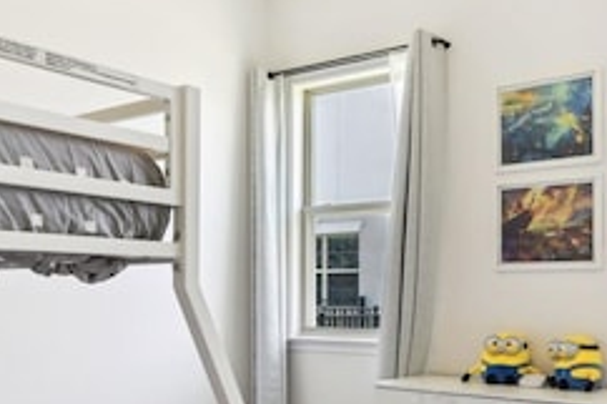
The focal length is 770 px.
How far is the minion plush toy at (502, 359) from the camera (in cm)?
343.2
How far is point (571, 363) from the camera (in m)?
3.23
